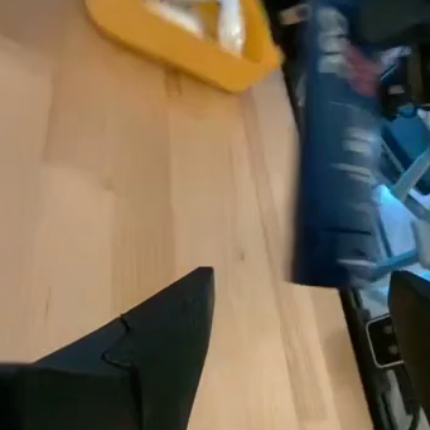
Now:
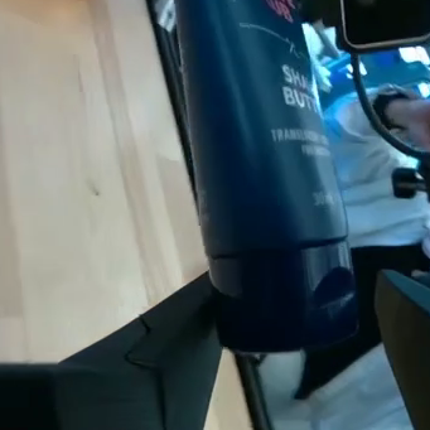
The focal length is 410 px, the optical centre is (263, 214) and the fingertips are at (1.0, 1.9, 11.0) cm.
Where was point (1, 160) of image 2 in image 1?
[170, 234]
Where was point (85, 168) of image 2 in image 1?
[234, 237]
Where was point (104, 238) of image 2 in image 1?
[247, 300]
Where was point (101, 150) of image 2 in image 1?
[247, 219]
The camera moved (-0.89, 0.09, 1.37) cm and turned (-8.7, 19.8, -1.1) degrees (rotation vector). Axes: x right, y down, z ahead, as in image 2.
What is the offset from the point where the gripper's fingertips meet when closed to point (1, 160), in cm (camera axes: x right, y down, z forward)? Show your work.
In image 1: (170, 234)
Lens distortion: small
With the camera's turn undone = (170, 234) rotated by (8.7, -19.8, 1.1) degrees = (0, 166)
Parallax in y = 166 - 160 = 6 px, too small to triangulate
Estimated depth ≈ 24.9 cm
Right of the camera ≈ -16.1 cm
Down from the camera ≈ -3.3 cm
Offset = (right, down, depth) - fingertips = (-16.1, -3.3, 24.9) - (1.0, 1.9, 11.0) = (-17.1, -5.2, 13.9) cm
Would closing now pinch that exact spot? no
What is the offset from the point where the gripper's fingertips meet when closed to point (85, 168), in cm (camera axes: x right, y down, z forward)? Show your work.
In image 1: (234, 237)
Lens distortion: small
With the camera's turn undone = (234, 237) rotated by (8.7, -19.8, 1.1) degrees = (81, 171)
Parallax in x = 81 - 85 = -4 px, too small to triangulate
Estimated depth ≈ 30.4 cm
Right of the camera = (x - centre x) * depth / focal length = (85 - 263) * 30.4 / 410 = -13.2 cm
Down from the camera = (y - centre y) * depth / focal length = (168 - 214) * 30.4 / 410 = -3.4 cm
Offset = (right, down, depth) - fingertips = (-13.2, -3.4, 30.4) - (1.0, 1.9, 11.0) = (-14.2, -5.3, 19.4) cm
Would closing now pinch that exact spot? no
